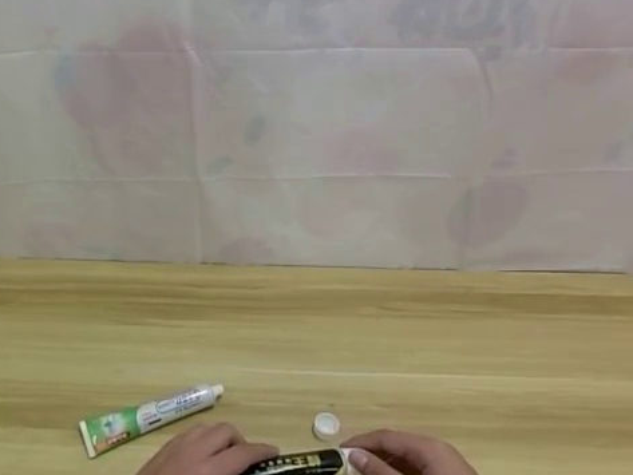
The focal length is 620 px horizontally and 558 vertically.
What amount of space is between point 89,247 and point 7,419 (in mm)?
274

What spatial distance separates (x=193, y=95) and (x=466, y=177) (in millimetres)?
366

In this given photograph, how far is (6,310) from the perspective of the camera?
78.6 cm

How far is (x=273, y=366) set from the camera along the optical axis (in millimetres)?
789

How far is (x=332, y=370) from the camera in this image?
80.1cm

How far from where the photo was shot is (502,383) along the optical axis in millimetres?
819

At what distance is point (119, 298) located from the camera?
82.9 cm

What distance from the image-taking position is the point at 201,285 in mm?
876

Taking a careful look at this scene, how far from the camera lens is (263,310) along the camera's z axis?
33.53 inches

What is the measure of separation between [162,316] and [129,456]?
0.207 metres

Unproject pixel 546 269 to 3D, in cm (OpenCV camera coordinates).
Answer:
(31.5, 4.5, 97.3)

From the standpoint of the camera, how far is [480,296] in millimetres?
927

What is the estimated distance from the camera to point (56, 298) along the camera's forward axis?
31.85 inches

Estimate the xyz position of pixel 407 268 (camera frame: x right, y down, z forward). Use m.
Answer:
(0.124, 0.047, 0.945)

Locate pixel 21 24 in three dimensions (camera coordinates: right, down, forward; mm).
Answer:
(-299, -241, 570)

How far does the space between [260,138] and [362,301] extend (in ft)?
0.982
